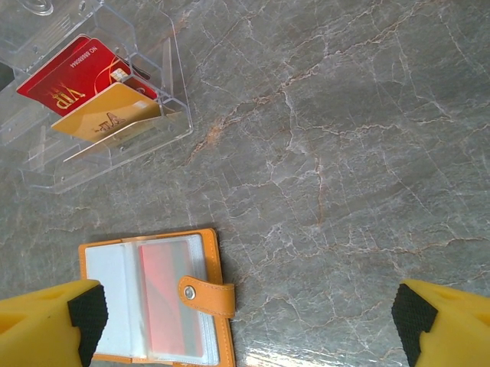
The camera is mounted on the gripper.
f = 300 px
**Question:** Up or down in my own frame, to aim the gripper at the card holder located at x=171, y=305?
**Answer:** down

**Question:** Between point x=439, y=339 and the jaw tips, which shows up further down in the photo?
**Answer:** point x=439, y=339

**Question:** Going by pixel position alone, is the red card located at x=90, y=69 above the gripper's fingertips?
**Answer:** yes

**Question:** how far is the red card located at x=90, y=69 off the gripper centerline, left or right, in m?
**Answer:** left: 0.107 m

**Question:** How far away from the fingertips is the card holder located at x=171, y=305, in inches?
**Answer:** 6.3 in

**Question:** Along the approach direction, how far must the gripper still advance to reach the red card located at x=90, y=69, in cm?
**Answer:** 14.6 cm

